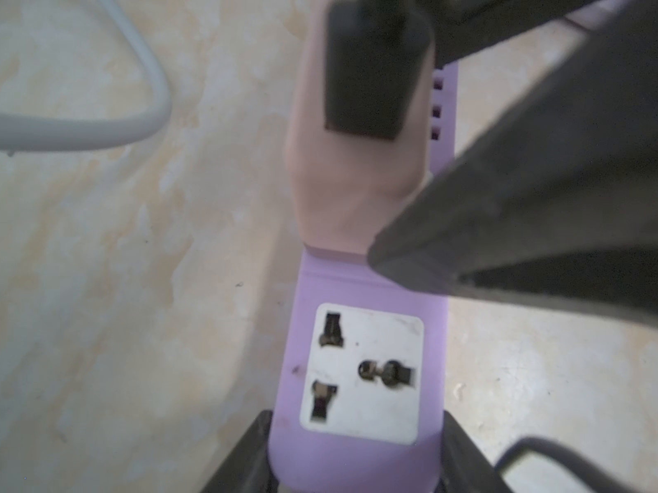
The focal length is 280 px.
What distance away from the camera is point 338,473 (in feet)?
0.22

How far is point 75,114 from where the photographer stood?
0.13 m

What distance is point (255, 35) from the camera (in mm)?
145

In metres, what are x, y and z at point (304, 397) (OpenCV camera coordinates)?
(-0.006, 0.037, 0.071)

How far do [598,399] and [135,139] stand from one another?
21.2 cm

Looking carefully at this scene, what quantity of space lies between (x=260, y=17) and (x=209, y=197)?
0.322ft

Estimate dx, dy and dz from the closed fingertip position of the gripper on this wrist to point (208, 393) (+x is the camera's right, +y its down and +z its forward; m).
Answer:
(-0.047, -0.003, 0.005)

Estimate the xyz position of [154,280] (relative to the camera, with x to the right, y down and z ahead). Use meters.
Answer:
(-0.067, 0.013, 0.110)

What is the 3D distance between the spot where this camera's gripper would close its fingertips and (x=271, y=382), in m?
0.03

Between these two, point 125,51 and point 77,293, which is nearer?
point 77,293

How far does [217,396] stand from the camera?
9.9 cm

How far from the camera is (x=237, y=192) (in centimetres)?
12.0

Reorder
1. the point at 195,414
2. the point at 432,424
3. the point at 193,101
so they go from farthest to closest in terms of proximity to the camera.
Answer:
the point at 193,101, the point at 195,414, the point at 432,424

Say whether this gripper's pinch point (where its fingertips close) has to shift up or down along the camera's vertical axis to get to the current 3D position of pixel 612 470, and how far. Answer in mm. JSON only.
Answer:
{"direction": "down", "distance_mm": 24}

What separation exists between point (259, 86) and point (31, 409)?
147 millimetres

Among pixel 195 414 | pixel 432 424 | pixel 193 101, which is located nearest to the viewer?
pixel 432 424

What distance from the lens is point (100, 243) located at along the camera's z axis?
0.11 m

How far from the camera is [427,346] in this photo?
7.4cm

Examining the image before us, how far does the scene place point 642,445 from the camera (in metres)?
0.10

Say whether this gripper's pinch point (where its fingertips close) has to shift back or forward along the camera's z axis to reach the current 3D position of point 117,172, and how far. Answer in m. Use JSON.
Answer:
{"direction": "forward", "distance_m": 0.028}

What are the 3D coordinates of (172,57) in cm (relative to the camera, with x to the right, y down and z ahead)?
(-7.6, -8.6, 13.9)

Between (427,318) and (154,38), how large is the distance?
17.5cm

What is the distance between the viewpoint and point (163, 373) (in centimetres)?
10.1

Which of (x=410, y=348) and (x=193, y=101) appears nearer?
(x=410, y=348)

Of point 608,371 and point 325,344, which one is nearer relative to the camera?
point 325,344

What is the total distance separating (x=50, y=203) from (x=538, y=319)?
0.667 ft

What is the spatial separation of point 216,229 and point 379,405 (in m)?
0.09
